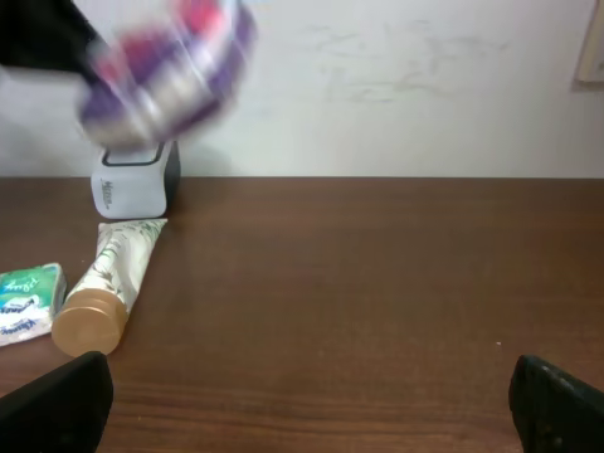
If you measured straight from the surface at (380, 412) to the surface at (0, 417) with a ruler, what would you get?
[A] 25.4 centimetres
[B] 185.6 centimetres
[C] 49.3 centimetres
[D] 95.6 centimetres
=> [A] 25.4 centimetres
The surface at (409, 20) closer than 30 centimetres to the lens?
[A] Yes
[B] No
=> [B] No
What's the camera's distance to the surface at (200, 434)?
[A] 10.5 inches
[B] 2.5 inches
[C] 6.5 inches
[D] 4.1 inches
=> [A] 10.5 inches
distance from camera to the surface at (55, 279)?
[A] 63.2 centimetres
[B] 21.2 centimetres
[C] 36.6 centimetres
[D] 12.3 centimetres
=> [C] 36.6 centimetres
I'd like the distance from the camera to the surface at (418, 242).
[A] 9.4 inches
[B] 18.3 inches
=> [B] 18.3 inches
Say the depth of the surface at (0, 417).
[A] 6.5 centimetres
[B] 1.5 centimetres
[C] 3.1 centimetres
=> [A] 6.5 centimetres
